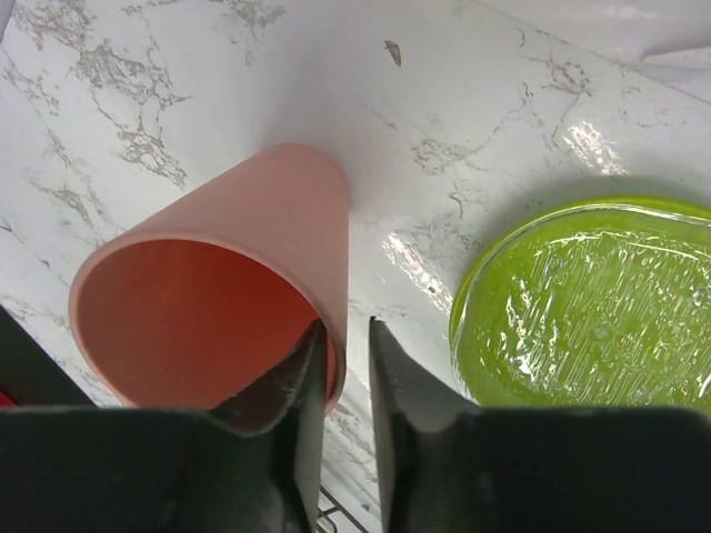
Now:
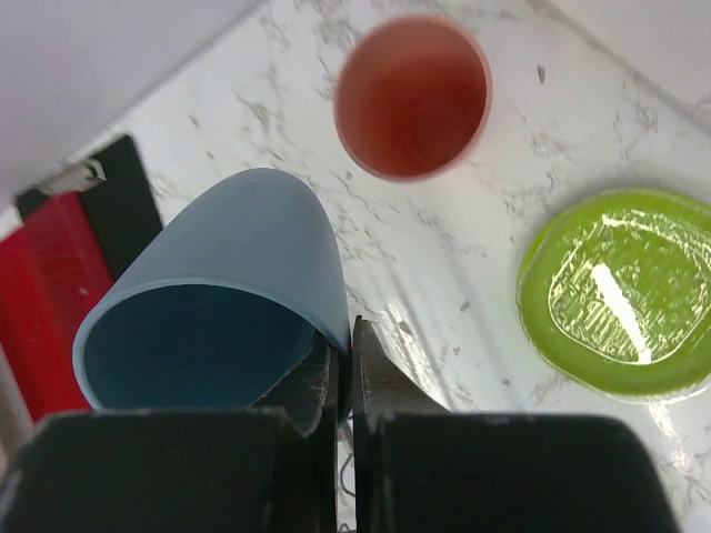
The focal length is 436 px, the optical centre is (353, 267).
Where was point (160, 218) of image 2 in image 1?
[34, 341]
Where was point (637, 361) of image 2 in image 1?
hidden
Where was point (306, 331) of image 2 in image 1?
moved
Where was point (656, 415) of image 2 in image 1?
hidden
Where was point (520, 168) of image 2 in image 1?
[410, 195]
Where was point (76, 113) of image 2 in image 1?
out of view
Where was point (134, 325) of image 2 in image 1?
moved
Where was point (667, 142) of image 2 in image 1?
[610, 109]
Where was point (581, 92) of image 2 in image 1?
[461, 64]
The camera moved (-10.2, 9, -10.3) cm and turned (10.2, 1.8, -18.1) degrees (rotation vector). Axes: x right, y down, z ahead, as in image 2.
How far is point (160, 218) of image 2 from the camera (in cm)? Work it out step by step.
Same point in image 1: (34, 341)
Lens distortion: small
Corrected for the turn = (34, 341) rotated by (-10.2, -1.8, 18.1) degrees = (-16, 313)
Disparity in x = -16 - 160 = -176 px
Pixels from centre = -16 - 353 = -369 px
Depth = (focal length × move right - pixels from centre × move ahead) / disparity = (436 × (-10.2) - (-369) × (-10.3)) / (-176) = (-4447.2 - 3800.7) / (-176) = -8247.9 / (-176) = 46.9 cm
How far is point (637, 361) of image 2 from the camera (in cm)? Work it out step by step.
Same point in image 1: hidden, so can't triangulate
Depth by eye ≈ 31.5 cm
